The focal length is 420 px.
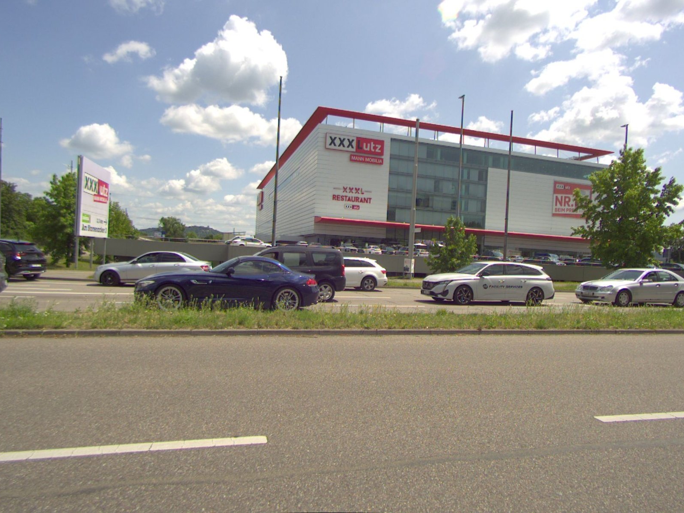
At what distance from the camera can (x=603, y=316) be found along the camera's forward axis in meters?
9.25

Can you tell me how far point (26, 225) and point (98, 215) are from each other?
46.2 ft

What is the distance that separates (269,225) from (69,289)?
40.4 feet

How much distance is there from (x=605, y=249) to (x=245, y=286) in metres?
33.7

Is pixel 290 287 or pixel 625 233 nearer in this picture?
pixel 290 287

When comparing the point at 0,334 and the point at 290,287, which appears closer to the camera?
the point at 0,334

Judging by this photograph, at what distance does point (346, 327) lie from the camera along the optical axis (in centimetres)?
708

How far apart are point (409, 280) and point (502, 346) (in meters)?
16.6

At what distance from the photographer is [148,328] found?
633 centimetres

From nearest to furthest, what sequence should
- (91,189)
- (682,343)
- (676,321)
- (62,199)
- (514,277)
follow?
(682,343)
(676,321)
(514,277)
(91,189)
(62,199)

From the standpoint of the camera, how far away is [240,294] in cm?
912

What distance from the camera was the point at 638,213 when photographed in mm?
33741

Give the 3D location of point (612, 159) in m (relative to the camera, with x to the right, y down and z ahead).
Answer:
(20.99, -7.27, 33.29)

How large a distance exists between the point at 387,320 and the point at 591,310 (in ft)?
16.7

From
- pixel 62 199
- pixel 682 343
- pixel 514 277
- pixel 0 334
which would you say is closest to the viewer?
pixel 0 334

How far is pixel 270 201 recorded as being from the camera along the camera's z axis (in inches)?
982

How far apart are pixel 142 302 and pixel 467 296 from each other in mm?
9944

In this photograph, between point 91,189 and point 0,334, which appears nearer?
point 0,334

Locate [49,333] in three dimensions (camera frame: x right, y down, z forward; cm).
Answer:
(-415, 105, 587)

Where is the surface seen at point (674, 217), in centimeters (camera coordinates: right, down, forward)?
(2491, -280, 3215)

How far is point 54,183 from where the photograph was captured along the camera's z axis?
114ft

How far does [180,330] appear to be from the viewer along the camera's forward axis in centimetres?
633

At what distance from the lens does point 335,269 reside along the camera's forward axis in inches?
509
